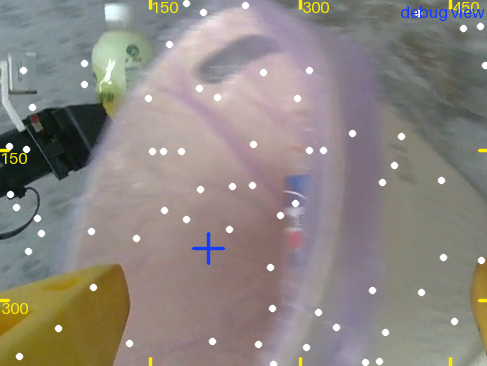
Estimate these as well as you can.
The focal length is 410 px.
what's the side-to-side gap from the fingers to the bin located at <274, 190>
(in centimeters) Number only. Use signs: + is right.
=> -2.2
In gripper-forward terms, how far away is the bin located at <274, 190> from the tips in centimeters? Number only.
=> 27.1
